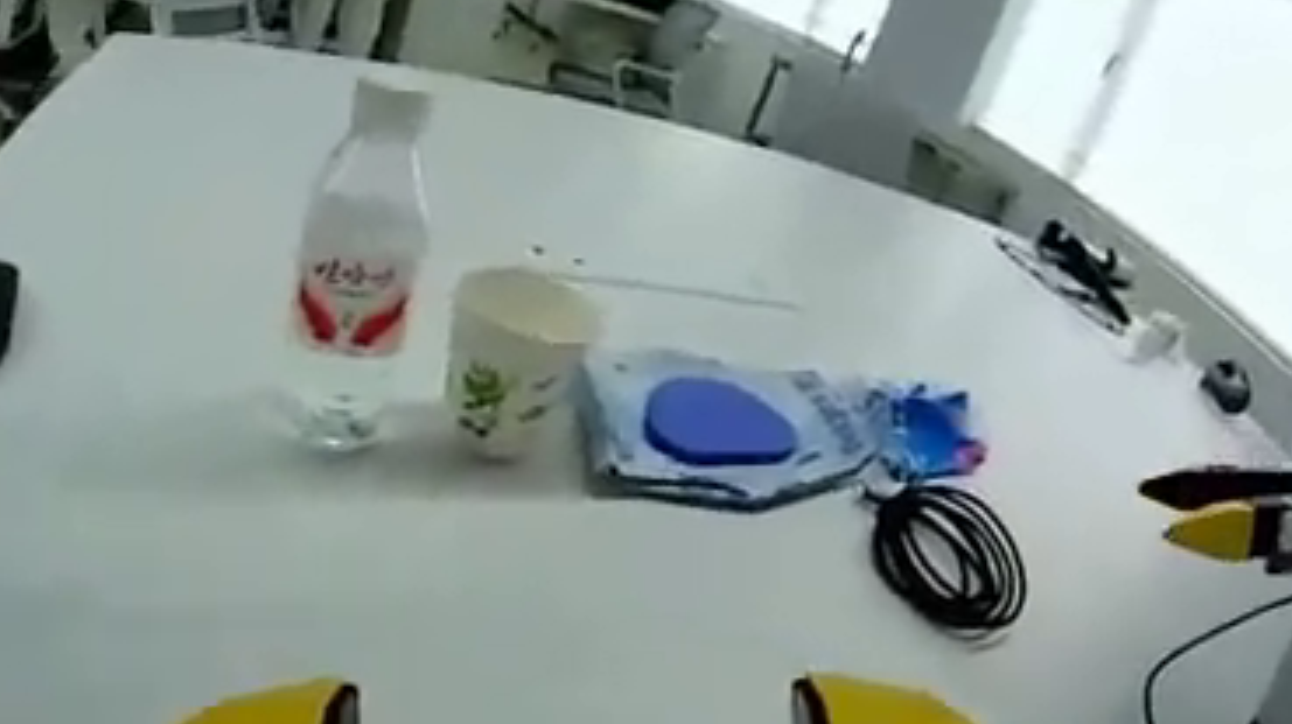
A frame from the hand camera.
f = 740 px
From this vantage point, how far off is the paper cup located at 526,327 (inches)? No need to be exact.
14 in or so.
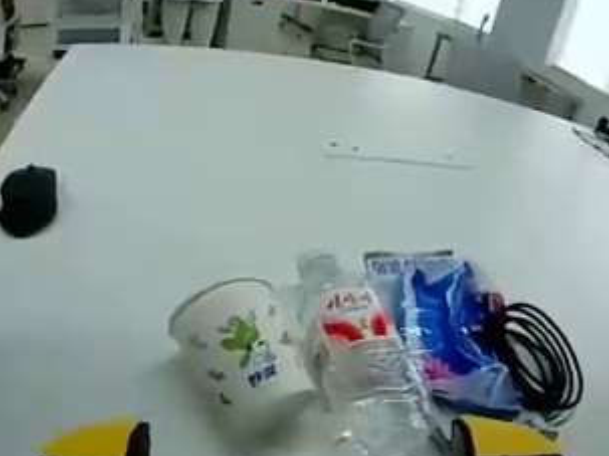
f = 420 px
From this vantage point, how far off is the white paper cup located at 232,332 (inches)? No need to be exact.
9 in or so.
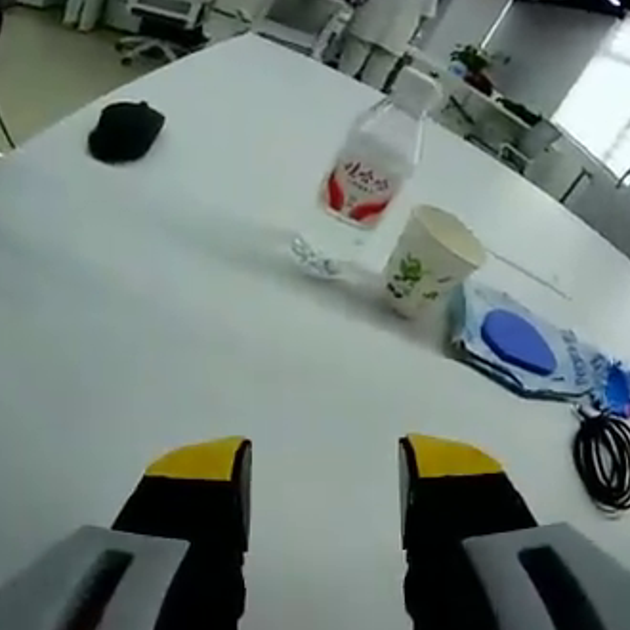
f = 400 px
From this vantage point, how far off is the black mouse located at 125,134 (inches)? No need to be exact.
13 in or so.
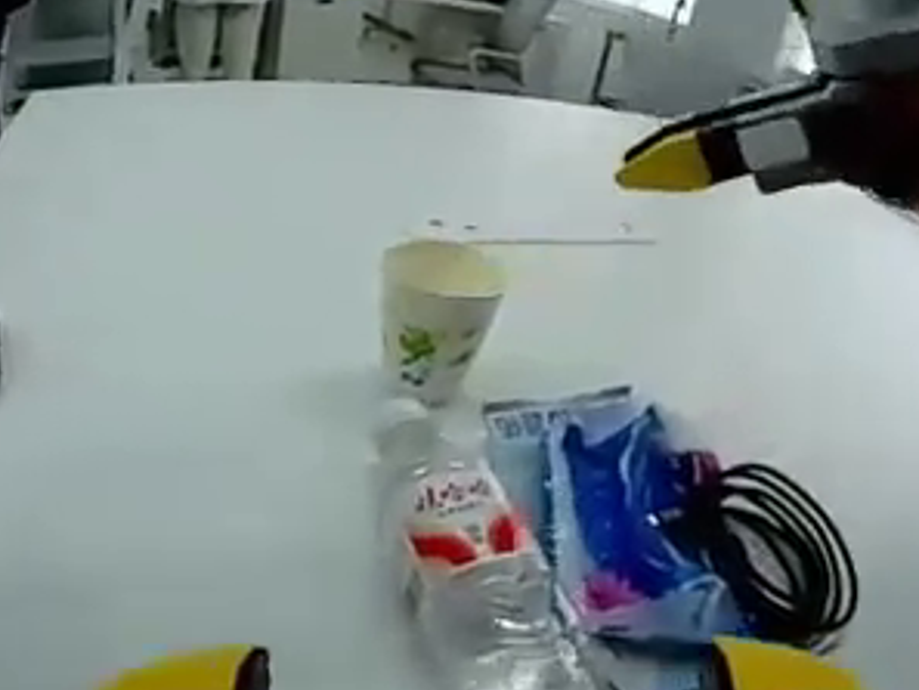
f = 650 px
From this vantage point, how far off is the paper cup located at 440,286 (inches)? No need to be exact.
15 in or so.
